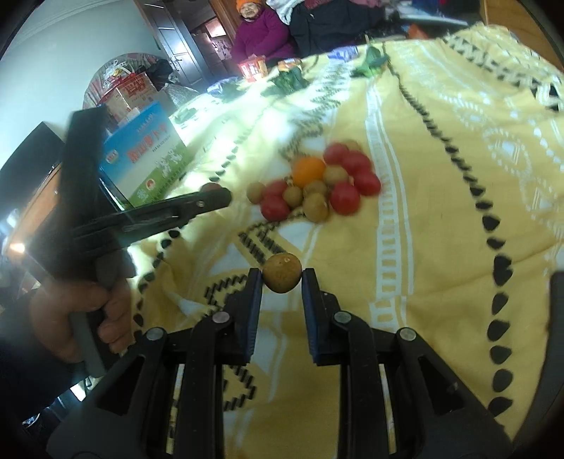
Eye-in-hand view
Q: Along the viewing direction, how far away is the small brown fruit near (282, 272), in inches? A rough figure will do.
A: 5 inches.
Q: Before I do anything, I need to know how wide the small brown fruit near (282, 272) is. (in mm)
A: 23 millimeters.
